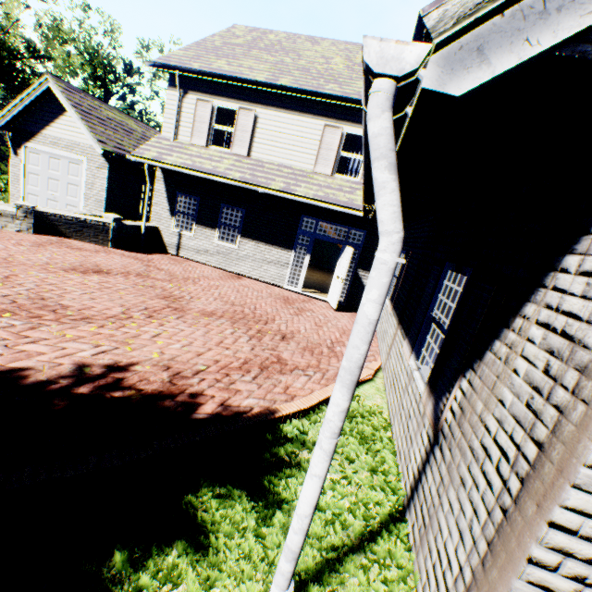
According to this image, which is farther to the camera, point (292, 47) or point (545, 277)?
point (292, 47)

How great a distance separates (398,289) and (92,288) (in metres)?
7.04

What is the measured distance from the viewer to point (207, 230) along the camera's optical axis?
1218 cm

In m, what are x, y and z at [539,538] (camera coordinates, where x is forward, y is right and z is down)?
(1.43, 1.17, 1.17)

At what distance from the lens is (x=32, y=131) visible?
1309 centimetres

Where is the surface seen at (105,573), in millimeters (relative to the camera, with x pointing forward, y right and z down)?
(1964, -1261, 1844)

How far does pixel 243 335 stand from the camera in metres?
6.27

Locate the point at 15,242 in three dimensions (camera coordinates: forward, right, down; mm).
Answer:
(7934, -7525, -1426)

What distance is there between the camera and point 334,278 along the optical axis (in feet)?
36.8

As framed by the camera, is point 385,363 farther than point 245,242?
No

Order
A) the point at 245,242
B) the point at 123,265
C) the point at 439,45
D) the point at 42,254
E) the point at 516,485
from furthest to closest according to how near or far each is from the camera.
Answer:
the point at 245,242 → the point at 123,265 → the point at 42,254 → the point at 516,485 → the point at 439,45

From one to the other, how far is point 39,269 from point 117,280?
1.49m

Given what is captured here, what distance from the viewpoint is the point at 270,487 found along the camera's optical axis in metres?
2.89

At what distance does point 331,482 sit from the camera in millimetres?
3209

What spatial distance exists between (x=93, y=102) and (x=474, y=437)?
60.1ft

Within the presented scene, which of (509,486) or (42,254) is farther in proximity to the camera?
(42,254)

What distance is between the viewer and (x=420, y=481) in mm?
2916

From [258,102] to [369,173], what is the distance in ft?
32.6

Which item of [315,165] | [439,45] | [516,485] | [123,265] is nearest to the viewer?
[439,45]

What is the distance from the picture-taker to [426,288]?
4.73 metres

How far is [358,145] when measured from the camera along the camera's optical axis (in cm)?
1077

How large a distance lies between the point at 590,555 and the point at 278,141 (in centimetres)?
1196

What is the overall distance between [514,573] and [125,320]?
227 inches
